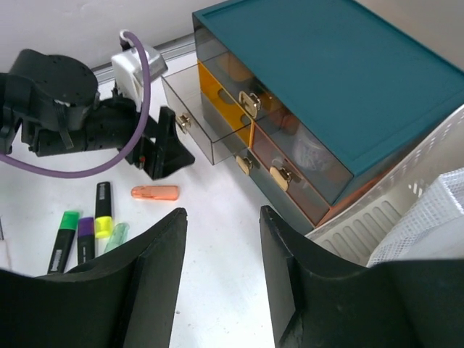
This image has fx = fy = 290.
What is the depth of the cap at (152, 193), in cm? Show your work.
True span: about 8.7 cm
Opposite edges: (131, 193), (179, 193)
Span in pixels = 179 - 131 = 48 px
Distance = focal length * true span / span in pixels = 290 * 8.7 / 48 = 52.6 cm
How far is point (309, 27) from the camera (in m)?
0.40
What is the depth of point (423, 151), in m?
0.35
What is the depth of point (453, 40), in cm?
42.1
